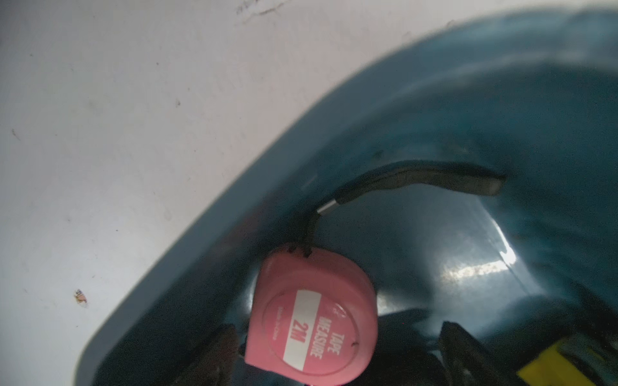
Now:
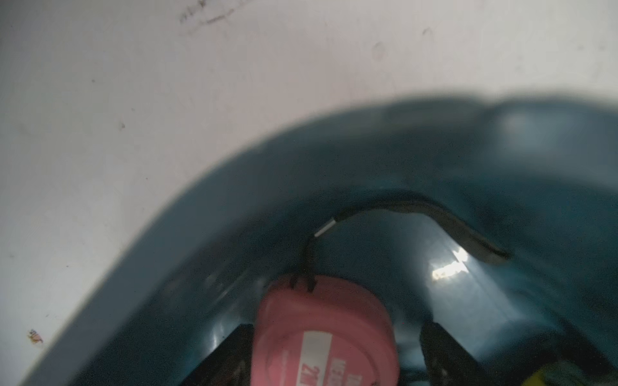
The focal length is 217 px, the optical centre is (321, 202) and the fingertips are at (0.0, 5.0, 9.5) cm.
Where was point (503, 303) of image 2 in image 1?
[523, 278]
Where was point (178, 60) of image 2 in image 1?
[231, 46]
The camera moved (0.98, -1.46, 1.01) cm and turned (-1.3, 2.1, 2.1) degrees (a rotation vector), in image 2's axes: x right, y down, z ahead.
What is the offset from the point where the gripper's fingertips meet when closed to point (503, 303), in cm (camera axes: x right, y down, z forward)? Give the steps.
In image 1: (523, 278)
Lens distortion: small
Without the rotation = (523, 278) rotated by (1.3, -2.1, -2.1) degrees = (510, 263)
Shift in y = 263 − 303 = -40 px
Pixels from centre = 263 − 202 = 61 px
Depth = (focal length × move down − pixels from centre × move ahead) / shift = (217 × (-1.46) − 61 × 1.01) / (-40) = (-316.82 − 61.61) / (-40) = -378.43 / (-40) = 9.5 cm
Right of the camera ≈ 7.9 cm
Down from the camera ≈ 4.1 cm
From the fingertips = (right, down, depth) − fingertips = (7.9, 4.1, 9.5) − (0.0, 5.0, 9.5) = (7.9, -0.9, 0.0) cm
If I closed now, would that point be between the fingertips? no
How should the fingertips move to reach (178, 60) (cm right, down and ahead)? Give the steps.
In image 1: (231, 46)
Lens distortion: small
Without the rotation = (231, 46) rotated by (1.3, -2.1, -2.1) degrees = (214, 39)
Shift in x = 214 − 178 = 36 px
Pixels from centre = 214 − 321 = -107 px
Depth = (focal length × move right − pixels from centre × move ahead) / shift = (217 × 0.98 − (-107) × 1.01) / 36 = (212.66 − (-108.07)) / 36 = 320.73 / 36 = 8.9 cm
Right of the camera ≈ -5.9 cm
Down from the camera ≈ -5.5 cm
From the fingertips = (right, down, depth) − fingertips = (-5.9, -5.5, 8.9) − (0.0, 5.0, 9.5) = (-5.9, -10.5, -0.6) cm
If I closed now, would that point be between the fingertips? no
